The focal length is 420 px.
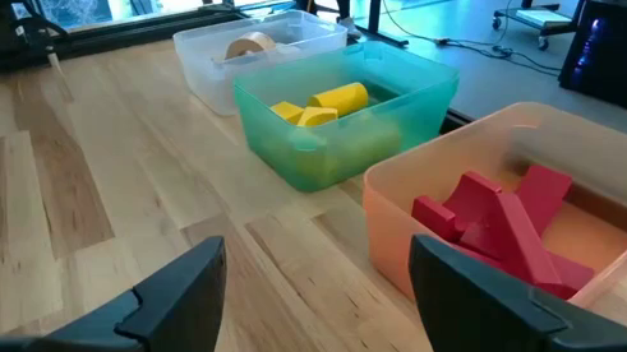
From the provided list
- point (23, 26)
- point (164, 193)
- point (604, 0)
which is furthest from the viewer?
point (604, 0)

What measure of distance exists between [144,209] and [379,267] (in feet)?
0.632

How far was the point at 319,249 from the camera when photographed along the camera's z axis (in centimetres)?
30.2

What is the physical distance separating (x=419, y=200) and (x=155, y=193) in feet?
0.716

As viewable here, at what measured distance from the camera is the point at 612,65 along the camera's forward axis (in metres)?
2.349

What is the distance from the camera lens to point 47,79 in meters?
0.549

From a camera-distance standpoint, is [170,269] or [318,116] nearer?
[170,269]

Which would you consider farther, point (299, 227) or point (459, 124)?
point (459, 124)

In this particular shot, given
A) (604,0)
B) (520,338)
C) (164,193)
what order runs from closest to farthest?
1. (520,338)
2. (164,193)
3. (604,0)

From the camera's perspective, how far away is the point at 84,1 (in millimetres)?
3150

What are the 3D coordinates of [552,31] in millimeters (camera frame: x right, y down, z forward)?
(1701, -1037, 3095)

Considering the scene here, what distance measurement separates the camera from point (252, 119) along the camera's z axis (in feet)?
1.211

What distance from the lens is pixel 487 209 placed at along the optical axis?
30.5 cm

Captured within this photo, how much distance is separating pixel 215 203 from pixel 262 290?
0.101m

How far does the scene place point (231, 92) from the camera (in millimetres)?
447

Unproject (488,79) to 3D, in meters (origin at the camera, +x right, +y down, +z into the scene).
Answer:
(1.083, -0.599, 2.670)

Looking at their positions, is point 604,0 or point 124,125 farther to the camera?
point 604,0

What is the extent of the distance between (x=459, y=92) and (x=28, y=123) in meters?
2.411

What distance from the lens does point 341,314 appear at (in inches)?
10.23

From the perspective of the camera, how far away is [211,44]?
1.721 feet

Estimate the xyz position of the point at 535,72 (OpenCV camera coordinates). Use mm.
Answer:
(1415, -665, 2759)

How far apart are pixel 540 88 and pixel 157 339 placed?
2899 millimetres

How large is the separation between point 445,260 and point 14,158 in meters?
0.442
